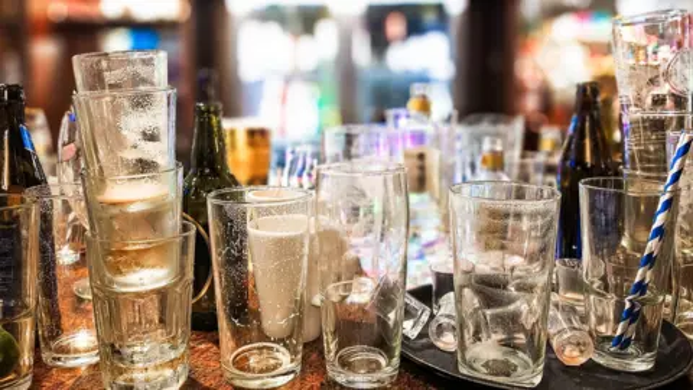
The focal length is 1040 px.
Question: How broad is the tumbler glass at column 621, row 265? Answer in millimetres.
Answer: Around 74 millimetres across.

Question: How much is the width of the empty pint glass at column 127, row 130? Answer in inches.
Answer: About 3.0 inches across.

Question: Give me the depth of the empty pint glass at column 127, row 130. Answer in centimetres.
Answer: 83.7 centimetres or so.

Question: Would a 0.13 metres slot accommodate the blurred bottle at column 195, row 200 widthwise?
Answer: yep

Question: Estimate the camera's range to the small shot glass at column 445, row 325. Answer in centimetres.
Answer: I'd say 89.5 centimetres.

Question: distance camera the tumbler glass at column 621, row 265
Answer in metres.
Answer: That's 0.884 metres.

